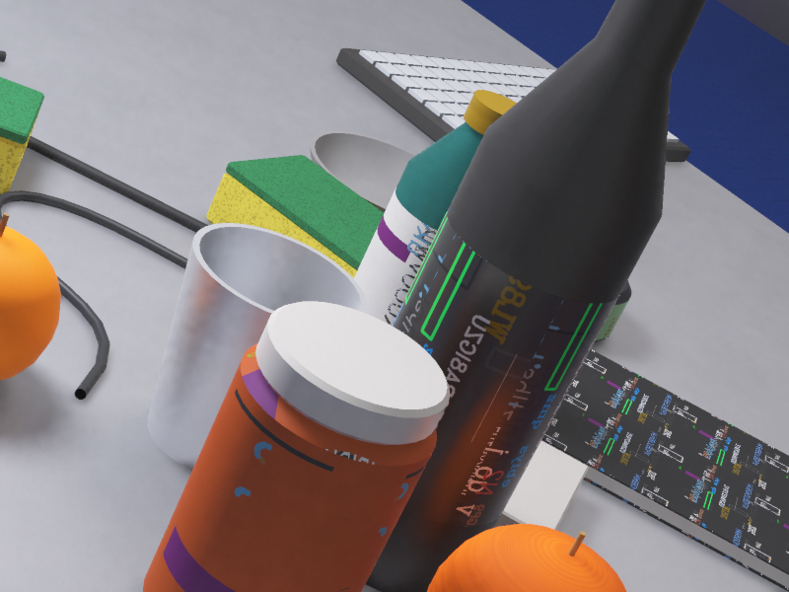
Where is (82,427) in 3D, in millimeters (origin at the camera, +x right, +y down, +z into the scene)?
(-131, 55, 735)

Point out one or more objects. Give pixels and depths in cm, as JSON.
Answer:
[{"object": "jar", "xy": [306, 459], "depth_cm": 58.7}]

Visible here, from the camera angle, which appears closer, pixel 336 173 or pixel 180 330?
pixel 180 330

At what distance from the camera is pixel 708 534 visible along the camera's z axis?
874mm

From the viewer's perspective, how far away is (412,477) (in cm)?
60.8

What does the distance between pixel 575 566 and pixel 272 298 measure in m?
0.200

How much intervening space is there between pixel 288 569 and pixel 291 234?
13.79 inches

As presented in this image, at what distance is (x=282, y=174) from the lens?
96.6 cm

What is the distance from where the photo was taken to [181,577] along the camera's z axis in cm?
62.2

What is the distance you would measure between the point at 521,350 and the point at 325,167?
423mm

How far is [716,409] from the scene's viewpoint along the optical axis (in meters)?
1.030

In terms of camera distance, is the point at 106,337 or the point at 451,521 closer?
the point at 451,521

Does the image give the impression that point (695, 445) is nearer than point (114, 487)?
No

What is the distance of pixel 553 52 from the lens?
4.334m

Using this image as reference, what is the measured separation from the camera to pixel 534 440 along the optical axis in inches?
27.82

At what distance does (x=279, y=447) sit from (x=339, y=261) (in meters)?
0.334

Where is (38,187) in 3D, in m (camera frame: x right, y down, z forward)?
(-0.185, -0.056, 0.913)

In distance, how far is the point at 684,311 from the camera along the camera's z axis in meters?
1.149
